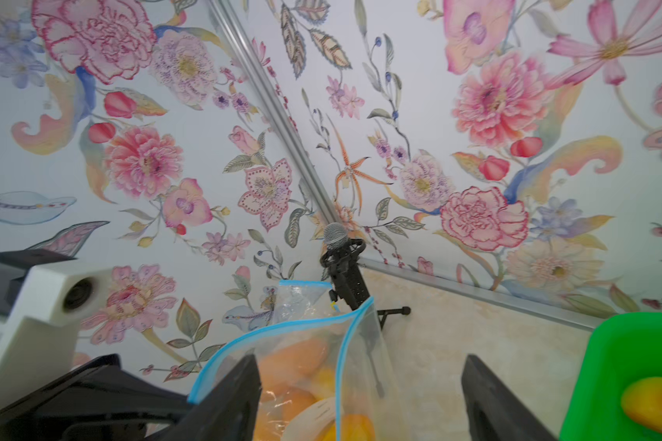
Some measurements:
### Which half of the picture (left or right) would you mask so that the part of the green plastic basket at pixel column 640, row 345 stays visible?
left

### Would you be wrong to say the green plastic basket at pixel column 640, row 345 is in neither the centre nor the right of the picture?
yes

